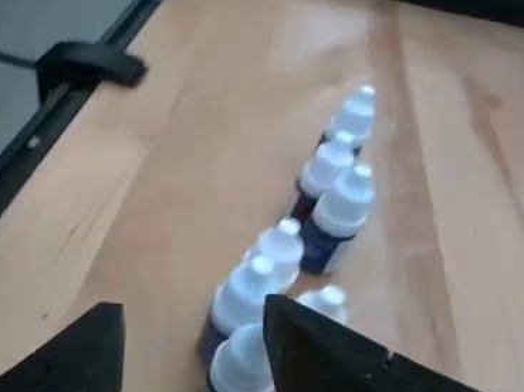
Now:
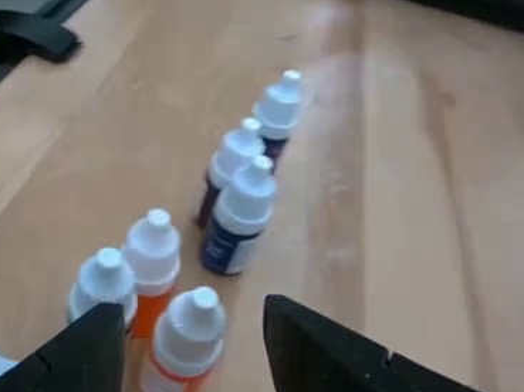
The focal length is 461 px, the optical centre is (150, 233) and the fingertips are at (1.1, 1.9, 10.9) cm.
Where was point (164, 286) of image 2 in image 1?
[288, 286]
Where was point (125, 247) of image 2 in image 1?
[261, 254]
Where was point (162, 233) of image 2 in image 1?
[289, 239]
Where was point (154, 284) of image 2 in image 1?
[285, 285]
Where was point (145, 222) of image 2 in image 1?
[273, 230]
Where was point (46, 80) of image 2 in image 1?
[122, 103]
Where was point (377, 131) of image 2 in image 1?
[431, 135]
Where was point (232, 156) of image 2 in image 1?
[326, 167]
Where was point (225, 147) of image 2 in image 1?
[319, 158]
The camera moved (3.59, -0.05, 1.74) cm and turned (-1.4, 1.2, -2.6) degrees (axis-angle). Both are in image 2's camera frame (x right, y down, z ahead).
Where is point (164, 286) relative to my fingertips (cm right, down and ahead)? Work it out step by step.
In image 1: (288, 286)
Lens distortion: small
Corrected for the turn = (288, 286) rotated by (1.4, -1.2, 2.6) degrees = (275, 280)
Shift in x = 275 − 164 = 111 px
Pixels from centre = 275 − 150 = 125 px
Depth = (focal length × move right − pixels from centre × move ahead) ÷ shift = (461 × 3.59 − 125 × 1.74) ÷ 111 = (1654.99 − 217.5) ÷ 111 = 1437.49 ÷ 111 = 13.0 cm
Right of the camera = (x − centre x) × depth ÷ focal length = (164 − 150) × 13.0 ÷ 461 = 0.4 cm
Down from the camera = (y − centre y) × depth ÷ focal length = (286 − 233) × 13.0 ÷ 461 = 1.5 cm
From the fingertips = (right, down, depth) − fingertips = (0.4, 1.5, 13.0) − (1.1, 1.9, 10.9) = (-0.7, -0.4, 2.1) cm
Between the fingers? no
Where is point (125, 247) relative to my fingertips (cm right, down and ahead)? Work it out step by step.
In image 1: (261, 254)
Lens distortion: small
Corrected for the turn = (261, 254) rotated by (1.4, -1.2, 2.6) degrees = (250, 247)
Shift in x = 250 − 125 = 125 px
Pixels from centre = 250 − 150 = 100 px
Depth = (focal length × move right − pixels from centre × move ahead) ÷ shift = (461 × 3.59 − 100 × 1.74) ÷ 125 = (1654.99 − 174) ÷ 125 = 1480.99 ÷ 125 = 11.8 cm
Right of the camera = (x − centre x) × depth ÷ focal length = (125 − 150) × 11.8 ÷ 461 = -0.6 cm
Down from the camera = (y − centre y) × depth ÷ focal length = (247 − 233) × 11.8 ÷ 461 = 0.4 cm
From the fingertips = (right, down, depth) − fingertips = (-0.6, 0.4, 11.8) − (1.1, 1.9, 10.9) = (-1.7, -1.5, 0.9) cm
Between the fingers? maybe
